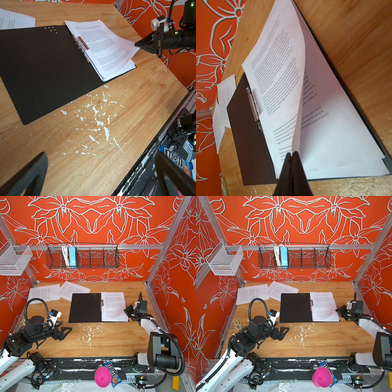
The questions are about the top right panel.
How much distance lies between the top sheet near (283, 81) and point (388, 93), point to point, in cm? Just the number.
16.0
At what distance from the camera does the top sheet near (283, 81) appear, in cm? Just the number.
21.9
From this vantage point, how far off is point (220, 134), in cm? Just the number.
64.4
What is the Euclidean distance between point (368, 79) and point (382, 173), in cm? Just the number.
9.6
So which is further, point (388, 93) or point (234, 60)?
point (234, 60)
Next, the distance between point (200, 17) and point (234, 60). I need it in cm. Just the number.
14.7
